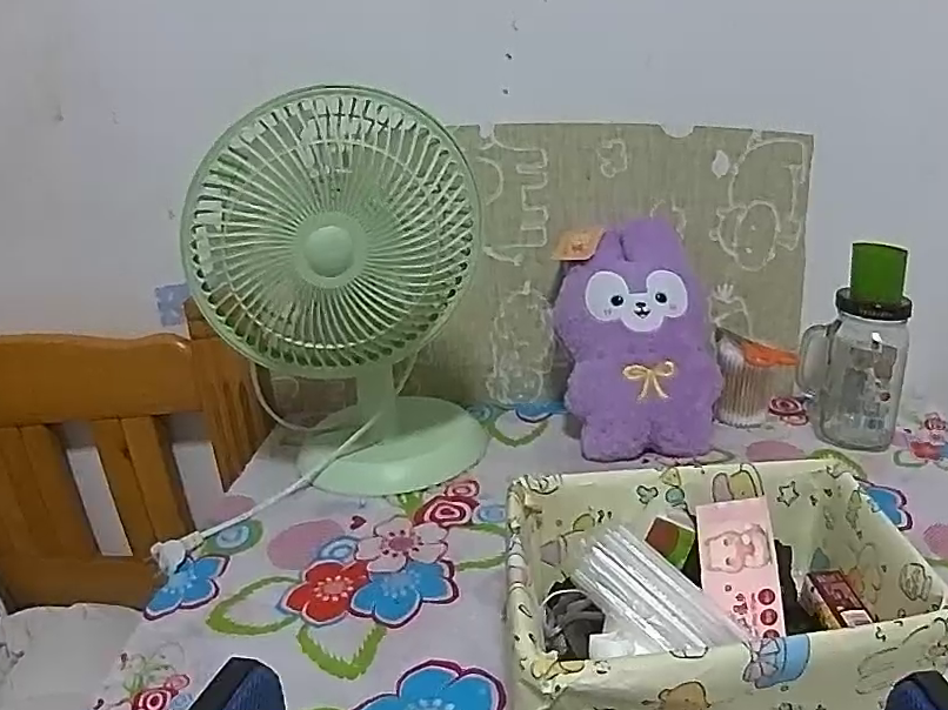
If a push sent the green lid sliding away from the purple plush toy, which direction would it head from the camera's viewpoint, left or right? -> right
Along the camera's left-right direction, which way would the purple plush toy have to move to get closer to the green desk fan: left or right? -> left
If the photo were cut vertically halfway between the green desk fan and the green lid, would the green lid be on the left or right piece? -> right
